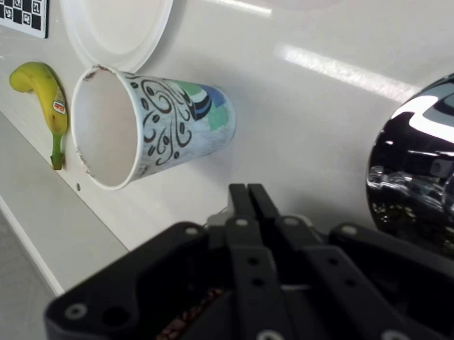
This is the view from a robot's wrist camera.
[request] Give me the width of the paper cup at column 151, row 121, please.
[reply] 6.8 centimetres
